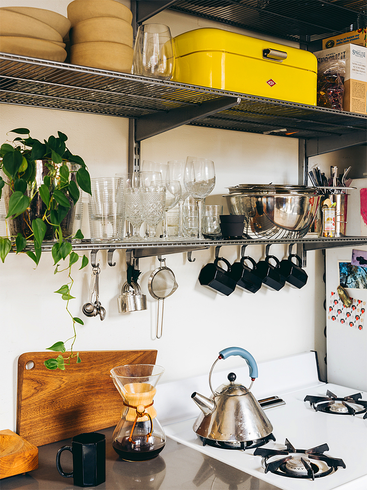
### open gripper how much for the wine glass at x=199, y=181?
9 centimetres

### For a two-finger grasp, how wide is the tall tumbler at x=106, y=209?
9 centimetres

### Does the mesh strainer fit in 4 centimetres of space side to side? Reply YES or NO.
NO

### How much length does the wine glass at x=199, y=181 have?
22 centimetres

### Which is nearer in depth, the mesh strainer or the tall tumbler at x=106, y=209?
The tall tumbler

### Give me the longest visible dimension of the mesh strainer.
23 centimetres

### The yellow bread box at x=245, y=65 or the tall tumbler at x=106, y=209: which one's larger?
The yellow bread box

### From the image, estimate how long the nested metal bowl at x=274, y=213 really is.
25 centimetres

